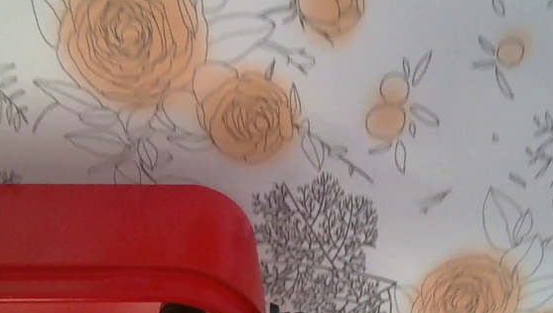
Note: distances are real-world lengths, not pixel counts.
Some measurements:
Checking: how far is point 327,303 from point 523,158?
0.082 meters
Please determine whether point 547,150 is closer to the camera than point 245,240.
Nope
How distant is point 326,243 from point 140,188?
0.064 meters
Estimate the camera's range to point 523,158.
0.144 meters
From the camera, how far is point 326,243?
0.144 meters
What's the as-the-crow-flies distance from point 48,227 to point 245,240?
0.050 meters
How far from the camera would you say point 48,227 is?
0.099 meters
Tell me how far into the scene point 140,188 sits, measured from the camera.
0.128 meters
